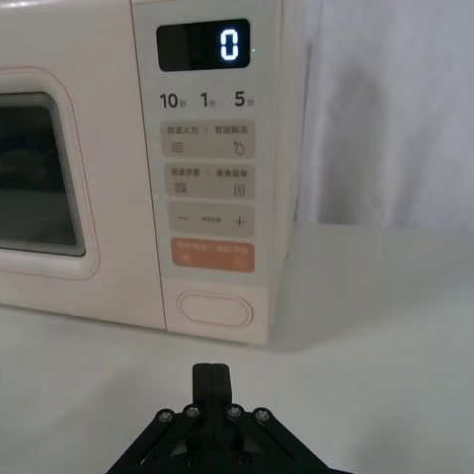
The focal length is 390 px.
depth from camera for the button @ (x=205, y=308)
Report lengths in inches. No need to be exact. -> Roughly 11 in
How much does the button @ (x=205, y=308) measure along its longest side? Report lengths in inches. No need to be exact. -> Roughly 2 in
